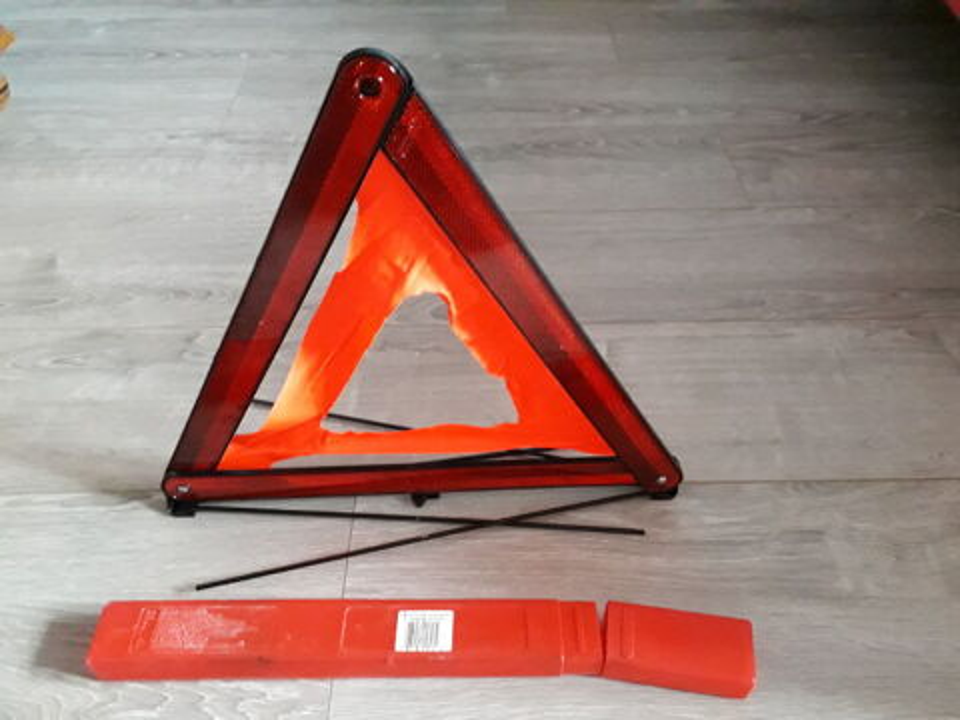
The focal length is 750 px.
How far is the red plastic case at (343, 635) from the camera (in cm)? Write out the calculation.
Edges: (89, 642), (601, 638)
True size: about 37.5 cm
Apparent size = sqrt((601 - 89)^2 + (642 - 638)^2) = 512 px
Distance from the camera = focal length * true size / apparent size = 750 * 37.5 / 512 = 54.9 cm
